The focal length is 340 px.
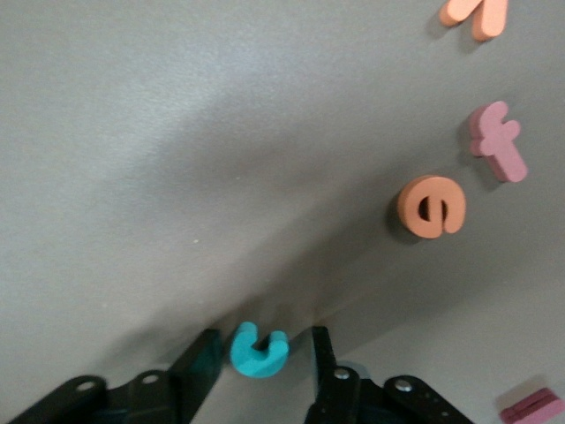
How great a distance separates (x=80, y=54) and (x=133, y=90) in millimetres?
22

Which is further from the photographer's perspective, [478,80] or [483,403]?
[483,403]

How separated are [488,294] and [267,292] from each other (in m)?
0.101

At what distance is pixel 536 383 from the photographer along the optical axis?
16.7 centimetres

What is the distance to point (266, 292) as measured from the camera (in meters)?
0.148

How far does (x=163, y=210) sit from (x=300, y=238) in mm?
57

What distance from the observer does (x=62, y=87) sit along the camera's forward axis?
125mm

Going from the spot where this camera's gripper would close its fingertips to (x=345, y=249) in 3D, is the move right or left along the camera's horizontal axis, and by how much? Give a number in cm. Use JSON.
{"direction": "right", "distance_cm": 3.6}

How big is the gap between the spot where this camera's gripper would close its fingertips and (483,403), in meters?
0.113

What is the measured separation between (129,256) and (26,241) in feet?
0.133

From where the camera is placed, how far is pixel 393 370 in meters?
0.160

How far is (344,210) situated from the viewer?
14.2 cm

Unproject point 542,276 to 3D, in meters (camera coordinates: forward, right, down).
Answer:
(0.155, 0.117, 0.028)

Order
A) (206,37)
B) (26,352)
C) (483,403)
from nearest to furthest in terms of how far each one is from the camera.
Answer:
(206,37) < (26,352) < (483,403)

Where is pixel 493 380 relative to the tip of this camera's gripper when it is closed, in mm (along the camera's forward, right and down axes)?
(1, 112, 18)

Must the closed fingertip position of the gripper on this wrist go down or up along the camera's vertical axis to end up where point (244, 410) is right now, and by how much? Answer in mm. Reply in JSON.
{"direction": "down", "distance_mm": 29}

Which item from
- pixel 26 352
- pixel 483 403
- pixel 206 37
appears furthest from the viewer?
pixel 483 403

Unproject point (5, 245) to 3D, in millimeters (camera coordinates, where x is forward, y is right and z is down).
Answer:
(136, -112, 12)

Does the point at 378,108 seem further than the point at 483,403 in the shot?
No

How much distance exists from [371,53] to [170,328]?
13.9 cm

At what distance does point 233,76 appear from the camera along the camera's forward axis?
128mm

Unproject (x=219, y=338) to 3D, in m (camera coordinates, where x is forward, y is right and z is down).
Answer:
(0.151, -0.029, 0.054)

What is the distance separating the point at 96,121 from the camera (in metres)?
0.128

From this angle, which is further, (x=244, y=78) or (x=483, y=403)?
(x=483, y=403)

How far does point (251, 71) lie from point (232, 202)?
50 mm

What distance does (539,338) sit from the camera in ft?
0.530

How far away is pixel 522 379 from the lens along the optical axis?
0.166m
